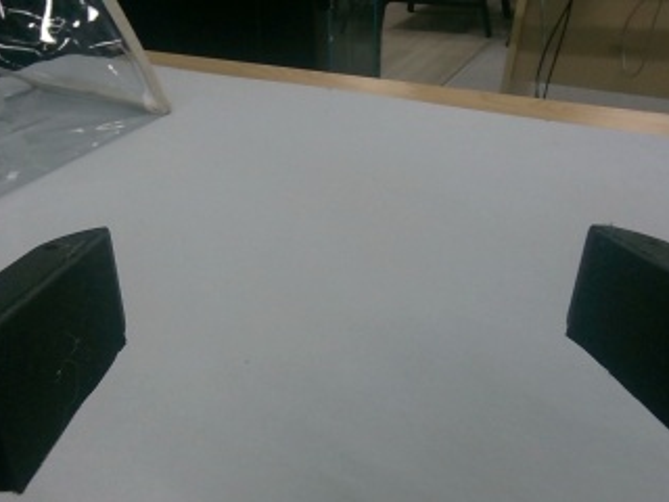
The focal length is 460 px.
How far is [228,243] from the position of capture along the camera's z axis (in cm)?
26.5

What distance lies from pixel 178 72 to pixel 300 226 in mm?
342

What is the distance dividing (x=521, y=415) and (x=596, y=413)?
2.8 cm

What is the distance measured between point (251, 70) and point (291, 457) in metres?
0.507

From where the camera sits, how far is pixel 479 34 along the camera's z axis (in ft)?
9.959

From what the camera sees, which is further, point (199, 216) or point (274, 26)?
point (274, 26)

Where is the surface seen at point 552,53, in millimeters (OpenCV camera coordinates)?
(622, -565, 1321)

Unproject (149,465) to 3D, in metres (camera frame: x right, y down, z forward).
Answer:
(-0.068, 0.079, 0.164)

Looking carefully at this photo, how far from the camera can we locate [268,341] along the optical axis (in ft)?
0.679

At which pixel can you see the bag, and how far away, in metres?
(67,40), 0.423 metres

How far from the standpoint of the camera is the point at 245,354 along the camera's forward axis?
0.202m

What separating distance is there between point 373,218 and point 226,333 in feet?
0.383

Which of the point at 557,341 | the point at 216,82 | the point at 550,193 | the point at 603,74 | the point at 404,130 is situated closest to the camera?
the point at 557,341

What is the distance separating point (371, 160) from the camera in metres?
0.336

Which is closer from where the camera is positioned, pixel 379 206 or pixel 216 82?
pixel 379 206

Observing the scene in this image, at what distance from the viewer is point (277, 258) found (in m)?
0.254

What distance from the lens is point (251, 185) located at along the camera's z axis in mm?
316

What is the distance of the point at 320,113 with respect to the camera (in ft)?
1.327
